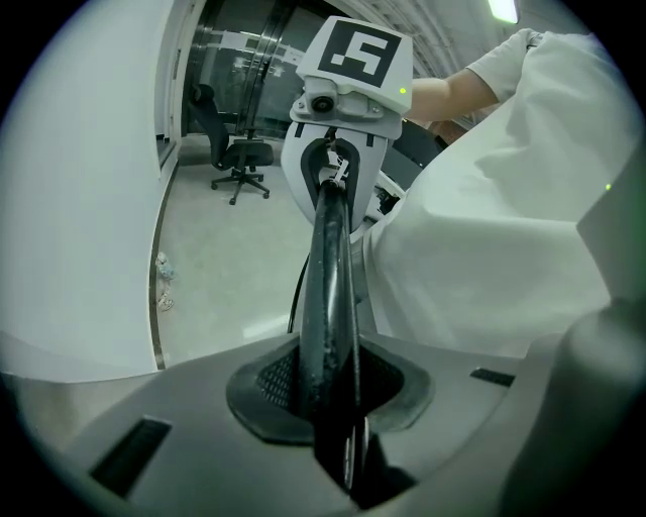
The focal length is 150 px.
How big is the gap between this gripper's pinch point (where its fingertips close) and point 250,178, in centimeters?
185.1

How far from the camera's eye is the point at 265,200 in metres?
1.481

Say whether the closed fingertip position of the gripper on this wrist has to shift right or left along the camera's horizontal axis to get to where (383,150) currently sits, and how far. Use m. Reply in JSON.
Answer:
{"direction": "right", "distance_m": 0.045}

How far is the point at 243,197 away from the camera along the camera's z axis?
1390 mm

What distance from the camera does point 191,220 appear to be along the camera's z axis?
1028mm

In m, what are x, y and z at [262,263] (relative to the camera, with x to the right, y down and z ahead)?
(-0.484, 0.050, 1.114)

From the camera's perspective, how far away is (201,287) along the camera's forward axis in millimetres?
829

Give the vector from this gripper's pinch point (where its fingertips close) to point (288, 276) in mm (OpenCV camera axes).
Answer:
(-299, 97, 1030)

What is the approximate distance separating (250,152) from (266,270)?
39.40 inches

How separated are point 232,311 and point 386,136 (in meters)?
1.080

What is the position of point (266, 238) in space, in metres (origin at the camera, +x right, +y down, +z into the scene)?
(-0.505, -0.152, 1.244)

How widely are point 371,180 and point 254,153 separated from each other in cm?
141.4

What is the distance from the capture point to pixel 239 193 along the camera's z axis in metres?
1.400

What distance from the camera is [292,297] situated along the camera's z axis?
106.0 centimetres

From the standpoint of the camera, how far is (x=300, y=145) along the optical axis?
12.5 centimetres

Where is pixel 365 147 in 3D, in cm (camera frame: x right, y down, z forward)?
(3.7, -10.1, 12.2)

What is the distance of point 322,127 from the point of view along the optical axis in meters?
0.116

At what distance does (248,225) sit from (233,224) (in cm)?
13.2

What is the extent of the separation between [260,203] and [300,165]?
4.988 ft

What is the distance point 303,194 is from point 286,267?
1.085m

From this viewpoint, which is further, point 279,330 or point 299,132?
point 279,330

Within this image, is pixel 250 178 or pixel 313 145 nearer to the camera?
pixel 313 145

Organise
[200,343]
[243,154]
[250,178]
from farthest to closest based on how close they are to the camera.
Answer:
[250,178] > [243,154] > [200,343]

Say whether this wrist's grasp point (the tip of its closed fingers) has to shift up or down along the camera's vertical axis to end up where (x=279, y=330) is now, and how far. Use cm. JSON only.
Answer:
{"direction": "down", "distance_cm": 42.5}

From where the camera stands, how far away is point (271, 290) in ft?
3.372

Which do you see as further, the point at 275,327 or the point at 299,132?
the point at 275,327

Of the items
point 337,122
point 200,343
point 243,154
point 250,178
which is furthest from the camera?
point 250,178
